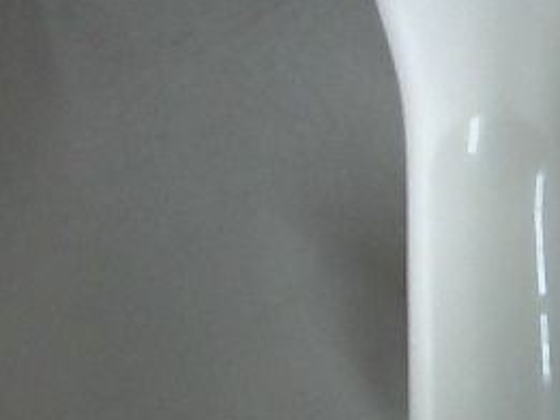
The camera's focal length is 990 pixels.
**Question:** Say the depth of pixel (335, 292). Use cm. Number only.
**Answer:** 19.7

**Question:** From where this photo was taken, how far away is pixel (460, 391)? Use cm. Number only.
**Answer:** 13.0

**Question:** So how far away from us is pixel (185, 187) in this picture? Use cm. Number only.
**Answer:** 20.0

